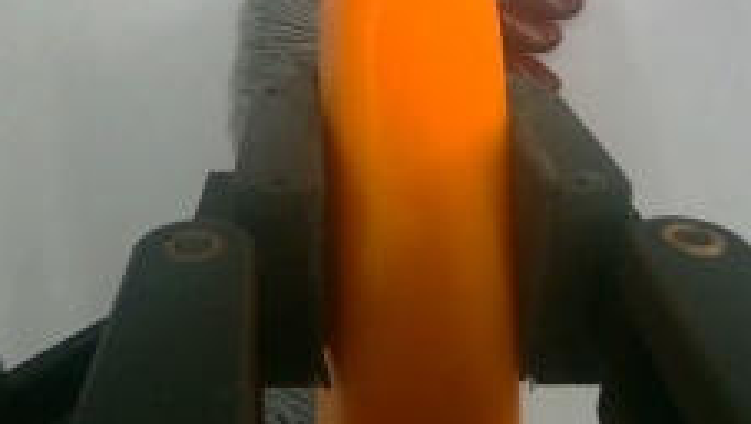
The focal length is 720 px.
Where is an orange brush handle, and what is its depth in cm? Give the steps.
Location: (418, 405)
Edge pixels: (329, 142), (507, 142)
Apparent span = 507 - 329 = 178 px
Actual span ~ 2.0 cm
Depth = focal length * actual span / apparent span = 720 * 2.0 / 178 = 8.1 cm
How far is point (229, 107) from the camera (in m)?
0.149
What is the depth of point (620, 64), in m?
0.151
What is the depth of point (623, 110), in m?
0.150
